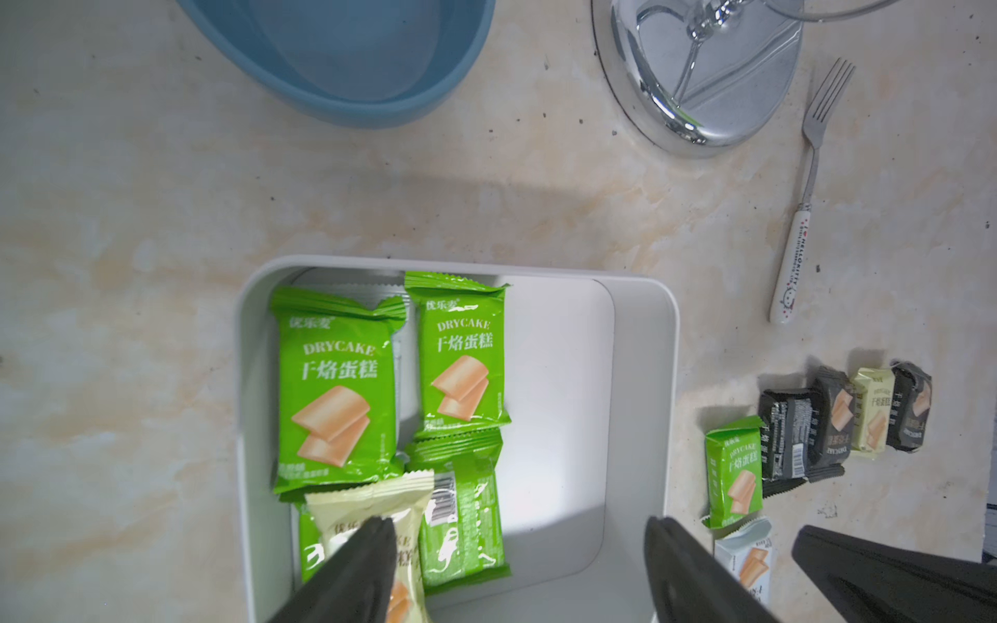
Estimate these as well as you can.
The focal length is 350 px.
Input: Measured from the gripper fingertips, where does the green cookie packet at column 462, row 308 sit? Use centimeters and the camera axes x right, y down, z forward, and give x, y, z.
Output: (-2.1, -5.7, 6.9)
